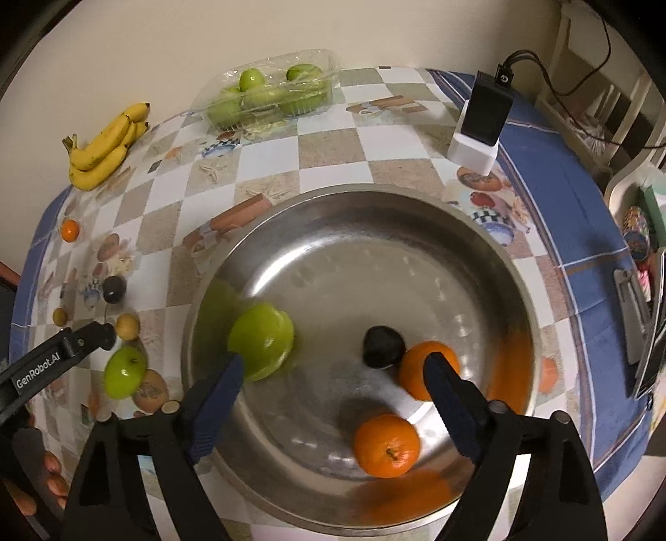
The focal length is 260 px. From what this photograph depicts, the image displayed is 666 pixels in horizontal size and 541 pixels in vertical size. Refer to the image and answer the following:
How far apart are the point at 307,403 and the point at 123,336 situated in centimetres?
17.5

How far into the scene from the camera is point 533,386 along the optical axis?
113 mm

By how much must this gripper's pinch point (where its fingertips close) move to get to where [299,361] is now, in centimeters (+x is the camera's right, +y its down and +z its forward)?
(-2.3, 1.4, 3.7)

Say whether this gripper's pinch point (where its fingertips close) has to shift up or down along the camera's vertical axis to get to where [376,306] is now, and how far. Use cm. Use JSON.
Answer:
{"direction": "up", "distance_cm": 2.2}

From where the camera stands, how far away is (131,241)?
227mm

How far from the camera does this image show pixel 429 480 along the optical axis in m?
0.122

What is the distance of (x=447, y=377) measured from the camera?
0.278ft

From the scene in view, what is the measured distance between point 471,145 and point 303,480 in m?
0.310

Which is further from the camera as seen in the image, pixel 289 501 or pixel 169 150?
pixel 169 150

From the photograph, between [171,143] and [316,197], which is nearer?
[316,197]

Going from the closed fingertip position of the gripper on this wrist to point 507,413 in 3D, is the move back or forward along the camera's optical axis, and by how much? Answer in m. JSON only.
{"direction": "back", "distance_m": 0.068}

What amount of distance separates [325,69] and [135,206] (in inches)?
12.63

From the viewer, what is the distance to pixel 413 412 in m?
0.147

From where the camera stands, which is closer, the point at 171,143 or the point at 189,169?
the point at 189,169

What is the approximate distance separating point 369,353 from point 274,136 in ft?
0.830

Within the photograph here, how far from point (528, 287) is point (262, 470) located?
0.792 feet

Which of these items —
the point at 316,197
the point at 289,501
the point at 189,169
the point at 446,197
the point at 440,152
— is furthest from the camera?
the point at 189,169

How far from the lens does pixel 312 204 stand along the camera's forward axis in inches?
6.89

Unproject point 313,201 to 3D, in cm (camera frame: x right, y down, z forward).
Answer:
(-1.3, -6.0, 17.4)

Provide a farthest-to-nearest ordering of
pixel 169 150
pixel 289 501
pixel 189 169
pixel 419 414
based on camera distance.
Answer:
pixel 169 150, pixel 189 169, pixel 419 414, pixel 289 501

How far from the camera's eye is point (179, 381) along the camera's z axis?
0.169 m

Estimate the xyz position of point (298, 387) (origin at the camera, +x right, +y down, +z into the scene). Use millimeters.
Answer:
(-22, 68, 161)

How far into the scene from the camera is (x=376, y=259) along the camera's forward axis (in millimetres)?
185

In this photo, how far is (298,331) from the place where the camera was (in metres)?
0.174

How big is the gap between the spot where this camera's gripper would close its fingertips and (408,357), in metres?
0.046

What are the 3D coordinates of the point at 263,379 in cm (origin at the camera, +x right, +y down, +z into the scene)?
(-4.7, 6.5, 16.4)

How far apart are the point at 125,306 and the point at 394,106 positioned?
387 millimetres
